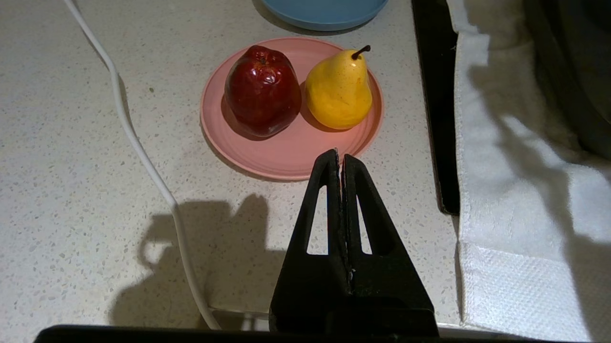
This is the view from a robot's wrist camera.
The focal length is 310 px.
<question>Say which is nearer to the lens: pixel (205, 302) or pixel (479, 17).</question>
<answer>Pixel (205, 302).</answer>
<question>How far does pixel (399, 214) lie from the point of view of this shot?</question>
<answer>0.306 m.</answer>
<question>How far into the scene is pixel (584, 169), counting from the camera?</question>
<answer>0.320 m.</answer>
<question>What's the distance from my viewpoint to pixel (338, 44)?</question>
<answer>0.418 m.</answer>
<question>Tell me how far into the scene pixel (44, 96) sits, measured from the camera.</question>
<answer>0.353 m.</answer>
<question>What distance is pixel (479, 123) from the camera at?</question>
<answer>0.354 m.</answer>
